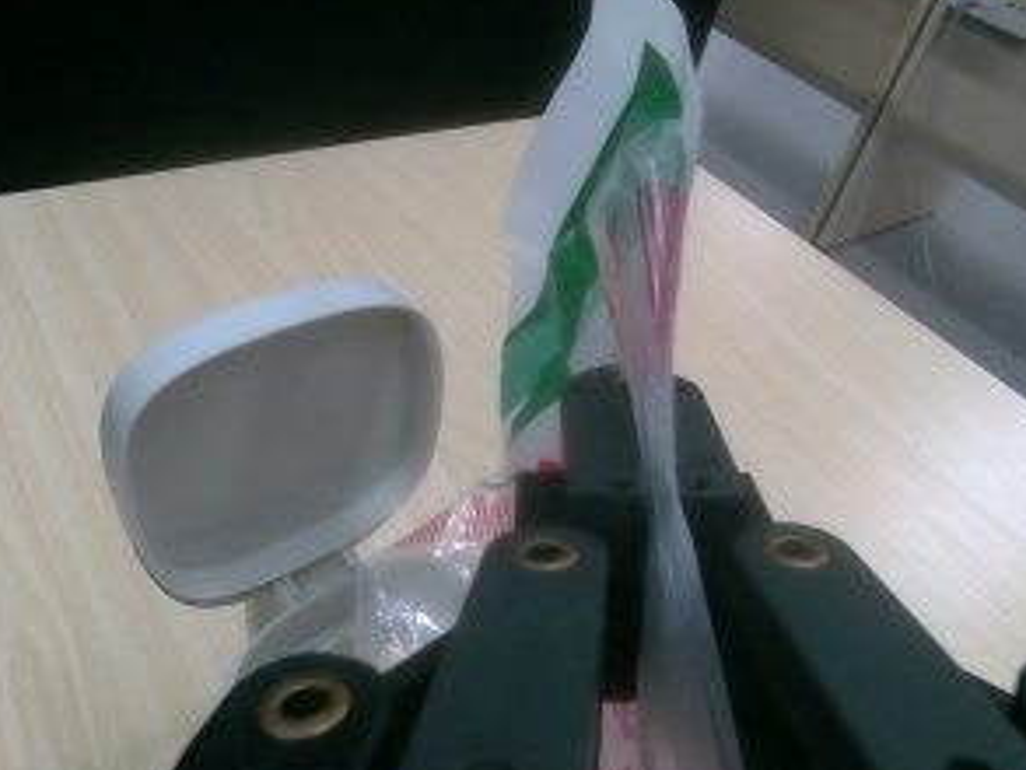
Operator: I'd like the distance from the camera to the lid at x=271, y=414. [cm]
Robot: 16.1
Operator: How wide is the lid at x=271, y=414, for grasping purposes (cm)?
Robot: 7.3
